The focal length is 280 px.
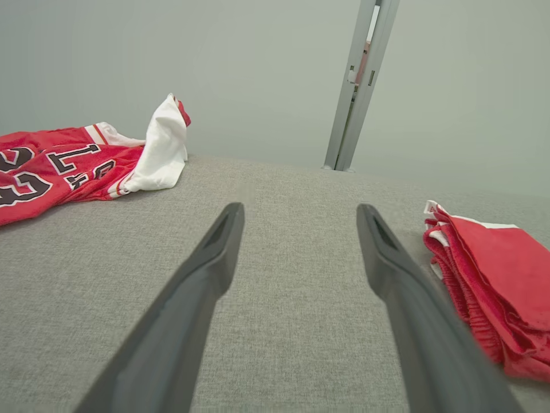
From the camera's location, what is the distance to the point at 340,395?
0.584ft

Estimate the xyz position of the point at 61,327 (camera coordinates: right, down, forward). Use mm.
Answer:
(-145, 82, 195)

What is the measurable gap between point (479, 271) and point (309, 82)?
56.7 centimetres

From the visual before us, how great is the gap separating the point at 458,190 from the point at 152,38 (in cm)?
69.5

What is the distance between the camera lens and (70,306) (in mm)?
207

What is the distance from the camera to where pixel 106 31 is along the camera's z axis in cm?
60.1

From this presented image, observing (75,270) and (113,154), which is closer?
(75,270)

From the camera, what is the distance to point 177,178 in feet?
1.162

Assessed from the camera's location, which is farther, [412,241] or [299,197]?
[299,197]

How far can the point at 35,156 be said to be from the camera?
31.4cm

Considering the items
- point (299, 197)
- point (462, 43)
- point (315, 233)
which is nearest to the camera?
point (315, 233)

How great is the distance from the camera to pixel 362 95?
666 millimetres

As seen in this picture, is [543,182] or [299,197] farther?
[543,182]

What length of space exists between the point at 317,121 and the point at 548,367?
628 mm

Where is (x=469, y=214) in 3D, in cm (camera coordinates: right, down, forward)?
(27.7, 1.1, 37.7)

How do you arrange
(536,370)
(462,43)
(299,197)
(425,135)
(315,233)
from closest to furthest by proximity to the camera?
(536,370) < (315,233) < (299,197) < (462,43) < (425,135)

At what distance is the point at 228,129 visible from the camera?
0.721m

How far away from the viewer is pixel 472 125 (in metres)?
0.696

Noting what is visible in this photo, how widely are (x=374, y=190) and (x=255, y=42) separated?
44.0 centimetres

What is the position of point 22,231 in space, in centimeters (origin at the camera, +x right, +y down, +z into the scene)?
(-23.3, 2.3, 26.4)

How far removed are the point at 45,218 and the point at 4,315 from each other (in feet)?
0.361

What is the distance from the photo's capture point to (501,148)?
730 millimetres

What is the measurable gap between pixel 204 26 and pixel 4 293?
596mm
